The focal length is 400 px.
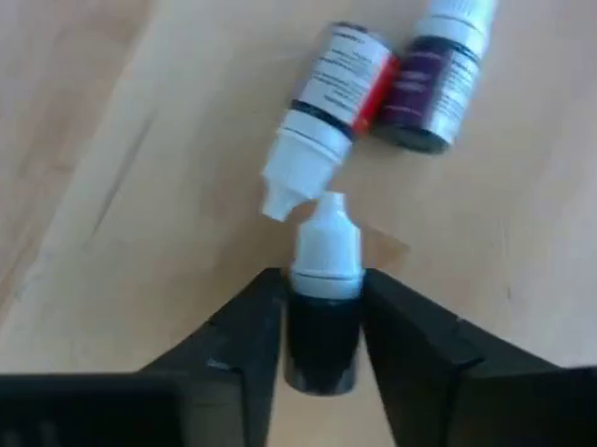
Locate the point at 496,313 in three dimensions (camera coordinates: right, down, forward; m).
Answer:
(0.055, 0.025, 0.114)

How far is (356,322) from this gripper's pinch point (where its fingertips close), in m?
0.016

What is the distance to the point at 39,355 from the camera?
0.338 ft

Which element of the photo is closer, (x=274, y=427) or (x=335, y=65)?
(x=335, y=65)

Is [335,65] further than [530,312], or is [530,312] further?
[530,312]

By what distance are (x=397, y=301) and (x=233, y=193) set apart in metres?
0.049

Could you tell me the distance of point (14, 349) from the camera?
102 millimetres

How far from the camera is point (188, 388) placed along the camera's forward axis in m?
0.036

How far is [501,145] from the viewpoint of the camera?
0.361 feet

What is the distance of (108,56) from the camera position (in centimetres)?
9.9

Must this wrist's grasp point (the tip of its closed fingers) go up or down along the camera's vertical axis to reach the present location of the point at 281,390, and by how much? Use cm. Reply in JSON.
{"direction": "down", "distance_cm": 2.7}

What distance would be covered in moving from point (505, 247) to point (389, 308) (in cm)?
5.0

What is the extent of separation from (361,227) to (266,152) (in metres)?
0.032

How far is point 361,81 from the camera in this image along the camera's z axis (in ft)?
0.287

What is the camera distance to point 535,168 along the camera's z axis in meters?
0.112

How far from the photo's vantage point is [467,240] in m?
0.111

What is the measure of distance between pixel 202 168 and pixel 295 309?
43mm

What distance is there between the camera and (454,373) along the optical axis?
59 millimetres

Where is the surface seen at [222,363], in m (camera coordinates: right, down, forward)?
(-0.011, 0.021, 0.060)

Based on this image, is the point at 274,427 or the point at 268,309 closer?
the point at 268,309

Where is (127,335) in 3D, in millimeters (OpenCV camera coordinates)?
(-45, 29, 105)

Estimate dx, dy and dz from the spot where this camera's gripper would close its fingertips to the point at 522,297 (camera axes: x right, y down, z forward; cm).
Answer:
(5.4, 0.2, 0.5)

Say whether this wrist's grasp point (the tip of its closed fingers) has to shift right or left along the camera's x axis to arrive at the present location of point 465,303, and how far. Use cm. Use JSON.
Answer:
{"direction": "right", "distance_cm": 3.8}

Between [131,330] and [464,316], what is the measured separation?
0.090 meters
